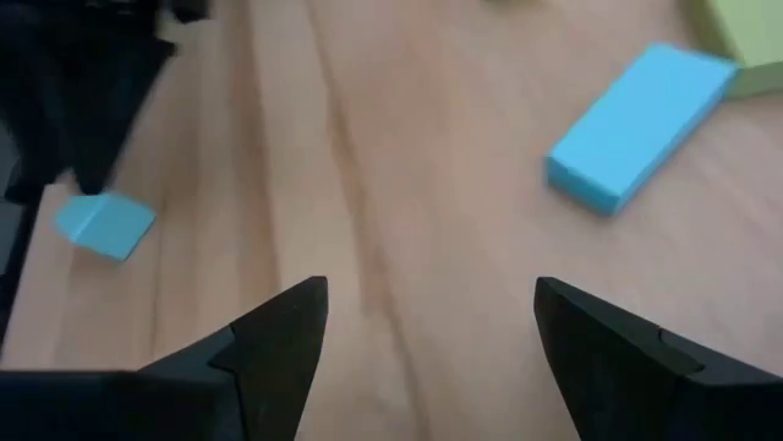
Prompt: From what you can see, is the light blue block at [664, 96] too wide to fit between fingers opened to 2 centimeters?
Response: yep

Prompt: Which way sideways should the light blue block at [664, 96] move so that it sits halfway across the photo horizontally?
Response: left

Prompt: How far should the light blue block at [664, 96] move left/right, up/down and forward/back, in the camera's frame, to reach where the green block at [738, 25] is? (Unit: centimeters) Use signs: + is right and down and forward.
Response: (2.6, -2.5, 0.2)

